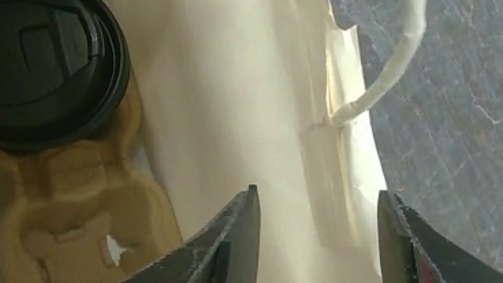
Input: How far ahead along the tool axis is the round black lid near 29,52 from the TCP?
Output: about 118 millimetres
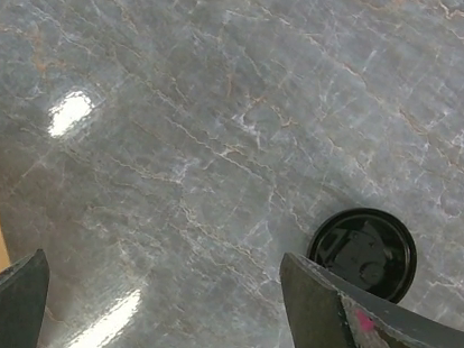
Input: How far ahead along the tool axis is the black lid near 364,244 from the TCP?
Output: about 132 millimetres
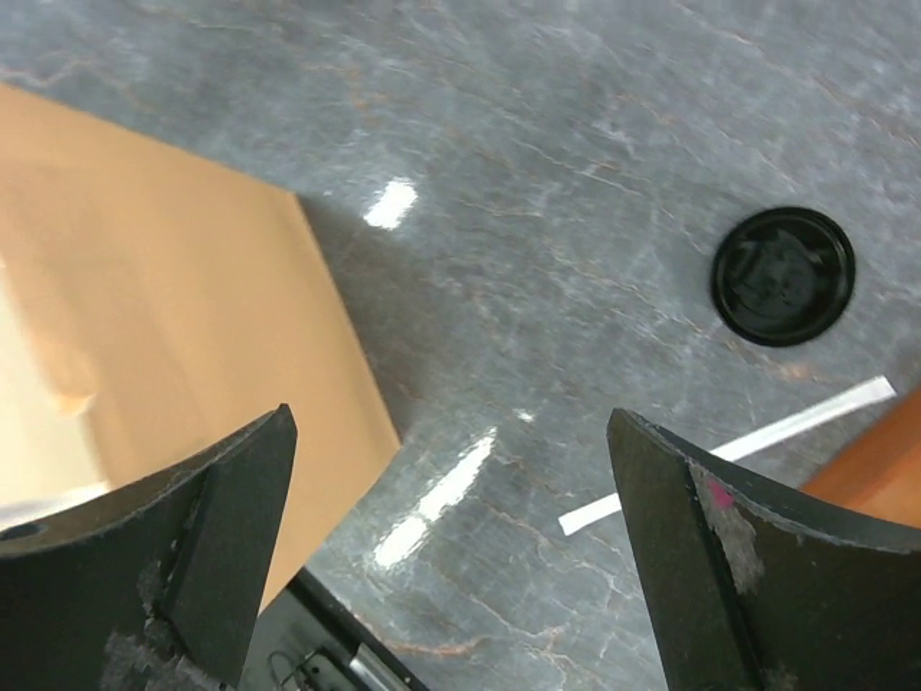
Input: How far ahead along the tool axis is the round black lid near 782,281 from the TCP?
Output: about 194 millimetres
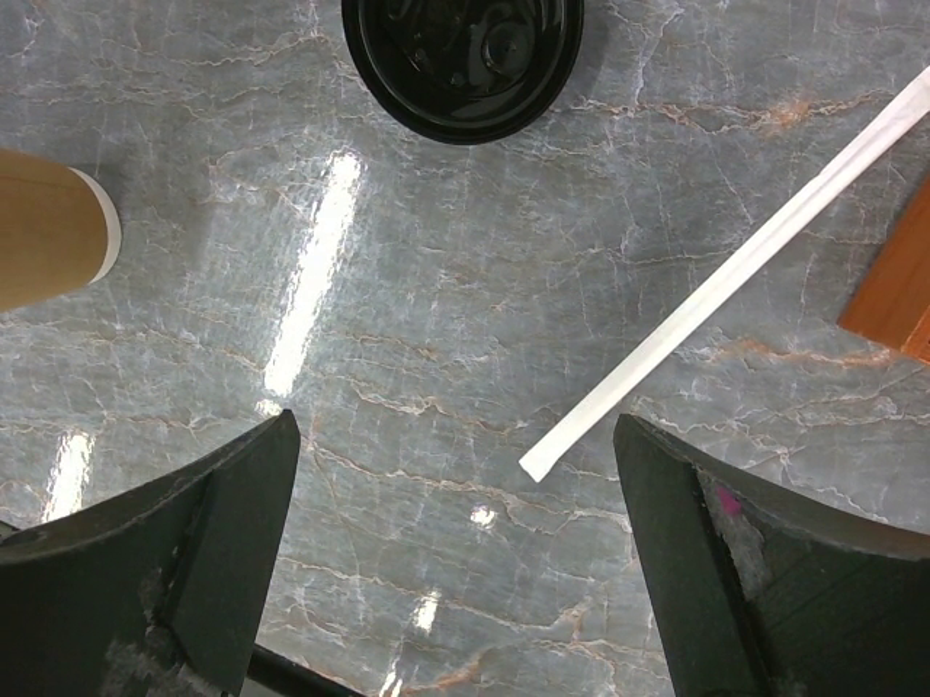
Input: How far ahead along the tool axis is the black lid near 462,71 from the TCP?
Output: about 157 millimetres
